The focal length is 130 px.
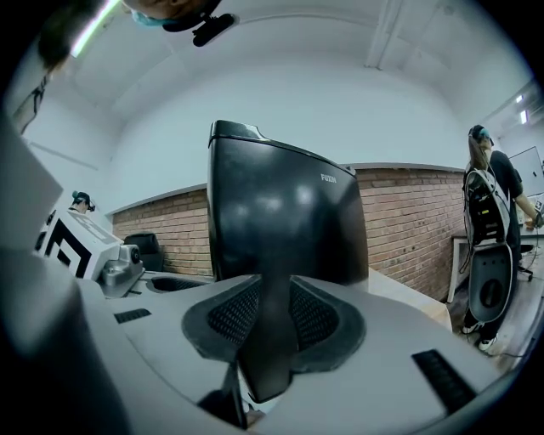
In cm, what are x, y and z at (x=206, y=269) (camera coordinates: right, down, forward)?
(-52.6, 44.7, 89.5)

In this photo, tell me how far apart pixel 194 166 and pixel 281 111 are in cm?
78.4

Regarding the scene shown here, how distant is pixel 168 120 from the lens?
986mm

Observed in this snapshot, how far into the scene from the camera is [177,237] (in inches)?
37.85

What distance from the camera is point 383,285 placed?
0.462m

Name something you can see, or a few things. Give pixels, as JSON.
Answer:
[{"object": "brick wall", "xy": [408, 220]}]

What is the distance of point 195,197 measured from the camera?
979 millimetres

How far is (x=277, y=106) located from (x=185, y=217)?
3.828ft

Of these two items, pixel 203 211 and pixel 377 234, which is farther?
pixel 203 211

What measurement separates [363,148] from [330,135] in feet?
0.820

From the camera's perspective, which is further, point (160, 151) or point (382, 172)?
point (160, 151)

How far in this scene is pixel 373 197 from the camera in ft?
2.639

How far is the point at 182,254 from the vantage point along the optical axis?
937mm

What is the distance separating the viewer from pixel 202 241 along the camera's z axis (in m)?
0.925

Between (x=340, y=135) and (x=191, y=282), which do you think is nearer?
(x=191, y=282)

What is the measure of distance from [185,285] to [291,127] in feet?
3.259

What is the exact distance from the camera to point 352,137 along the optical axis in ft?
2.440

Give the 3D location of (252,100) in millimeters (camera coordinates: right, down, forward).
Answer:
(-175, -935, 862)
